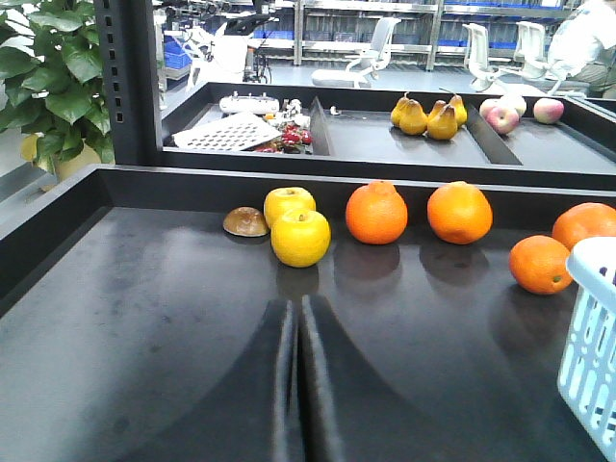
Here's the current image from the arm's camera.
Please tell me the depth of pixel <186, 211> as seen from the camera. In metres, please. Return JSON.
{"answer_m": 0.817}
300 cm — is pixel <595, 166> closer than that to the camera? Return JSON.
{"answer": true}
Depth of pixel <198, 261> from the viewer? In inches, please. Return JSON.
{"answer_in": 26.5}
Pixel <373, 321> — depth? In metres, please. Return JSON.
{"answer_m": 0.567}
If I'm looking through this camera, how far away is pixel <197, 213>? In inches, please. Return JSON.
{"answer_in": 31.9}
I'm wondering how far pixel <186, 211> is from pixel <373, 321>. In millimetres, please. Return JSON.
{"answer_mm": 398}
